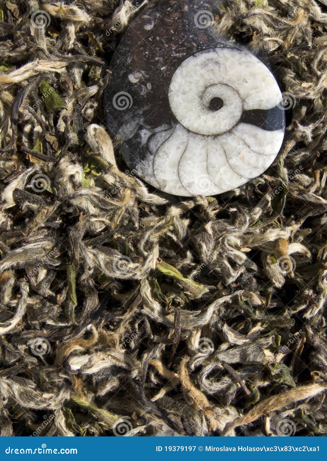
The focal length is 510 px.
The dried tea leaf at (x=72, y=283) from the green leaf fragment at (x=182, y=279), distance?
About 2.8 cm, straight-line.
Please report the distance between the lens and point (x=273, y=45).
I'd say 13.6 cm.
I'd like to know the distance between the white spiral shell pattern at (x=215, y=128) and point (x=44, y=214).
Just about 4.9 cm.
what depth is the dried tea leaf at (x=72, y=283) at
Roughly 13.1 cm.
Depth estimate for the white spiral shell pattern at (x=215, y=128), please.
13.2 cm from the camera.
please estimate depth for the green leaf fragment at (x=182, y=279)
Roughly 13.1 cm.
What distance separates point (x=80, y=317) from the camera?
I'd say 13.1 cm.
